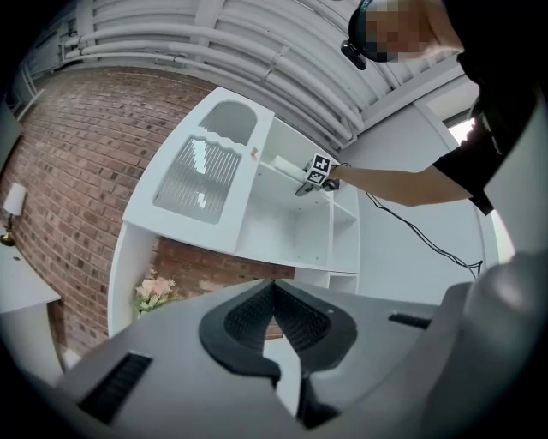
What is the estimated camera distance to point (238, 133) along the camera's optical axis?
411 mm

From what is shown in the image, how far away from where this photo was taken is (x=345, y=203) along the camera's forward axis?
842 millimetres

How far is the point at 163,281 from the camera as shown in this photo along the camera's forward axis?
33.8 centimetres

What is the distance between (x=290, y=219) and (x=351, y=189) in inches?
19.94

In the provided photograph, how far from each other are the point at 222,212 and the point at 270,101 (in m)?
1.315

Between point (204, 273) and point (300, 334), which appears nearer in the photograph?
point (300, 334)

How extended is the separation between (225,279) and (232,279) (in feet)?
0.113

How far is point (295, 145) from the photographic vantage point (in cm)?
68.3

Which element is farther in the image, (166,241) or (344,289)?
(344,289)

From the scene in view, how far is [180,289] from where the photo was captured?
46.9 centimetres

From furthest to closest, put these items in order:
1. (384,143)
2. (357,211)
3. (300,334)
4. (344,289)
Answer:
(384,143)
(357,211)
(344,289)
(300,334)

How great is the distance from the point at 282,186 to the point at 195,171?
349 mm

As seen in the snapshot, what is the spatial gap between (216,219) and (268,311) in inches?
10.99

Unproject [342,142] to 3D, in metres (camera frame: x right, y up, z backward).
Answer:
(0.763, 0.834, -1.214)

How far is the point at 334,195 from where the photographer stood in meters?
0.945

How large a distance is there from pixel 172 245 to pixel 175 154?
413 millimetres

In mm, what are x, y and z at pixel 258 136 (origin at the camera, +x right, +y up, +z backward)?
(-60, 311, -445)

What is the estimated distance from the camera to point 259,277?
66.0cm

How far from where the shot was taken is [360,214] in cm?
107.7

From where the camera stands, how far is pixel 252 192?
0.649 metres

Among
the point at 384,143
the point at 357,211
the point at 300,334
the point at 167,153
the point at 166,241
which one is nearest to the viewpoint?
the point at 300,334

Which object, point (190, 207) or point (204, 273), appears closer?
point (190, 207)

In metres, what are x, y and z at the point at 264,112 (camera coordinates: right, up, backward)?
(-0.045, 0.483, -0.496)
